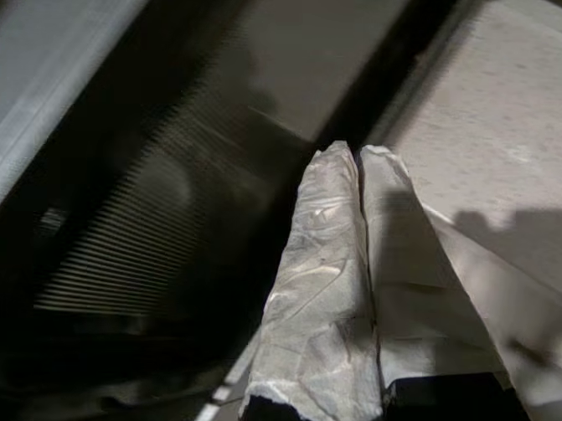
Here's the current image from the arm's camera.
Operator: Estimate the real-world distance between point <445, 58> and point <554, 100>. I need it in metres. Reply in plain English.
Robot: A straight line from point <445, 58> to point <554, 100> would be 0.083 m long.
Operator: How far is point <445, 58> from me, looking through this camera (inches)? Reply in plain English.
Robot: Measured from the camera, point <445, 58> is 16.0 in away.
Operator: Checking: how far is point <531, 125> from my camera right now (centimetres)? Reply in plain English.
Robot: Measured from the camera, point <531, 125> is 37.9 cm away.
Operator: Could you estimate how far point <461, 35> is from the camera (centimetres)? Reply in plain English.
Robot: The z-distance from the camera to point <461, 35> is 40.7 cm.
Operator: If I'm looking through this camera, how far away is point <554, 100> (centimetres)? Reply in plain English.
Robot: Point <554, 100> sits 37.9 cm from the camera.
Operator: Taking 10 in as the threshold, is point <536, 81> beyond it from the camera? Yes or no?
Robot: yes
